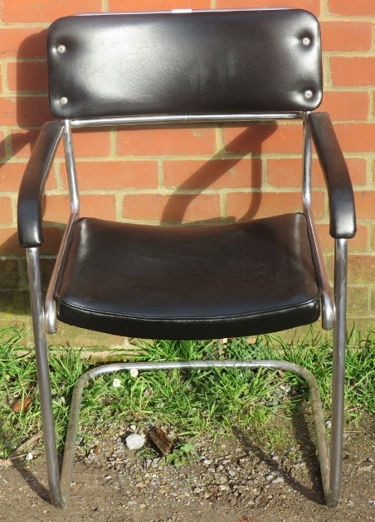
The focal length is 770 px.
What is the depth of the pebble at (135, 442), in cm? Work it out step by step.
Edges: (125, 441), (145, 441)
Physical span ≈ 5.6 cm
Span in pixels = 145 - 125 = 20 px
Depth = focal length * physical span / span in pixels = 770 * 5.6 / 20 = 215.6 cm
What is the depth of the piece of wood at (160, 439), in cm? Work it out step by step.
Edges: (149, 427), (170, 452)
Physical span ≈ 8.9 cm
Span in pixels = sqrt((170 - 149)^2 + (452 - 427)^2) = 33 px
Depth = focal length * physical span / span in pixels = 770 * 8.9 / 33 = 207.7 cm
